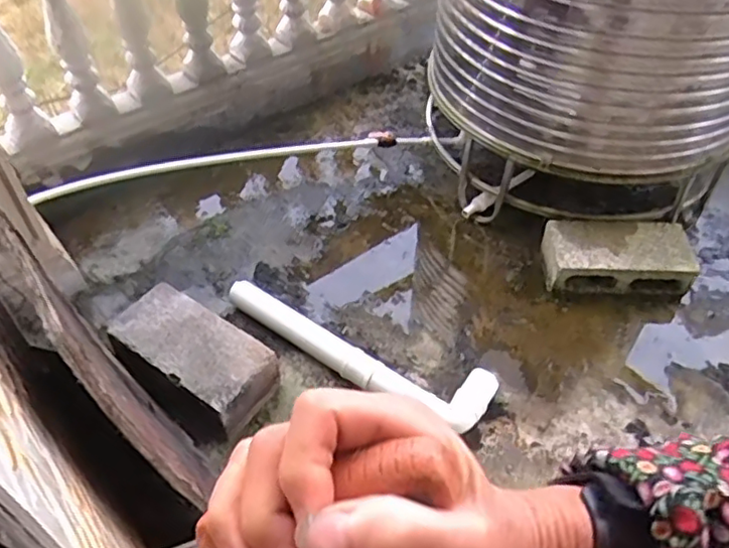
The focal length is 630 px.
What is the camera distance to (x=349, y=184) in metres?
2.103

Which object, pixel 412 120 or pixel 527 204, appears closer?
pixel 527 204

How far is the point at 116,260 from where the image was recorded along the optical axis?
193.8 centimetres

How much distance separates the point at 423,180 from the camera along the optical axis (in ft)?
6.814

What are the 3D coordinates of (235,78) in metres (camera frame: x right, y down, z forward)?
(-0.437, -0.661, 2.136)

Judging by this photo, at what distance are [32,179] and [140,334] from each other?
0.750 meters

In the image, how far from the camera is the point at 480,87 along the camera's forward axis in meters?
1.696

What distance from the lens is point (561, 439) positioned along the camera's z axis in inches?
59.20

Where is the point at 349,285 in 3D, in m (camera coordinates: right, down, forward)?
(-0.043, 0.034, 1.861)

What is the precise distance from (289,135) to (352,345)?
97.2 centimetres

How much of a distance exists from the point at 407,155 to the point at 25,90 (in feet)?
3.864

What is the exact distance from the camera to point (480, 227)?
1.977 meters

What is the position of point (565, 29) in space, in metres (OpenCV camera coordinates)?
(0.442, -0.537, 1.393)

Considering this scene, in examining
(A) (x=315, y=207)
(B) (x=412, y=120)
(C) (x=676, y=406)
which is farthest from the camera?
(B) (x=412, y=120)

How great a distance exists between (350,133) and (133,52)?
77.7cm

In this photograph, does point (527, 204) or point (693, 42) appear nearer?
point (693, 42)

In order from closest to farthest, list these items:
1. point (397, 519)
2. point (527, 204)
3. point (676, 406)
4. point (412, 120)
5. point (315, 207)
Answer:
point (397, 519) < point (676, 406) < point (527, 204) < point (315, 207) < point (412, 120)

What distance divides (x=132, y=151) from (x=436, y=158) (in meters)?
1.004

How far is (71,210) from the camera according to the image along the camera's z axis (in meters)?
2.001

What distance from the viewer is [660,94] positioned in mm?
1466

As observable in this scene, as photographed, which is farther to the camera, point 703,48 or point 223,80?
point 223,80

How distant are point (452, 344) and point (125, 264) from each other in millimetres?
1013

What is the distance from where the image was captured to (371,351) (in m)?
1.678
